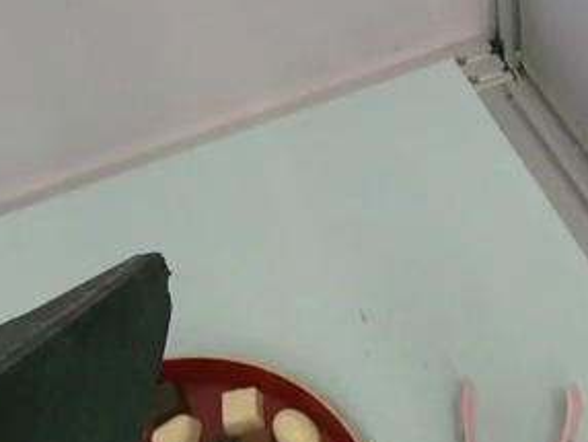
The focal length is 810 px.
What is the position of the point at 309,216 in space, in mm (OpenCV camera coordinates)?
(14, -4, 661)

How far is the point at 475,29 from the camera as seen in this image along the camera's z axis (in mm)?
767

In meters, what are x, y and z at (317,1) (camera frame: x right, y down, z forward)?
(0.021, -0.193, 0.700)

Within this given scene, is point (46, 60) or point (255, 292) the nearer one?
point (255, 292)

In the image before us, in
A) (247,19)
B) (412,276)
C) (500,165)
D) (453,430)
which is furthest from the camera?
(247,19)

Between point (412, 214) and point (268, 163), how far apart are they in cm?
14.4

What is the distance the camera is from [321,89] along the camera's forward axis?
0.764m

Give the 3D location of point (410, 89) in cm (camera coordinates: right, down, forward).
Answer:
(10.7, -12.1, 72.8)

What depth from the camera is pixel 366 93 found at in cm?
73.8

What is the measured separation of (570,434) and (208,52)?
432 mm

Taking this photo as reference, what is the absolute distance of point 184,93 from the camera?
2.405 feet

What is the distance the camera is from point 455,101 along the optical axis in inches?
27.77

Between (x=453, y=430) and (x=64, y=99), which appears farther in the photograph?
(x=64, y=99)

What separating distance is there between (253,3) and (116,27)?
114mm

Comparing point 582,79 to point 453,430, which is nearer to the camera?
point 453,430

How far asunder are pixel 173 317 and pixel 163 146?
19.2 centimetres

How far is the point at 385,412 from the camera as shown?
1.768 feet

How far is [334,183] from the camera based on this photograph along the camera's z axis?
67.7cm

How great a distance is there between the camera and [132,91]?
717 mm

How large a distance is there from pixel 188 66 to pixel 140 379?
600 millimetres

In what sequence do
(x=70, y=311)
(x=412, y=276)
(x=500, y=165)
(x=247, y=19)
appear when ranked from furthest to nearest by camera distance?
(x=247, y=19) > (x=500, y=165) > (x=412, y=276) > (x=70, y=311)

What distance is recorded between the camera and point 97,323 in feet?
0.401

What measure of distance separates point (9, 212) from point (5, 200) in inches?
0.65
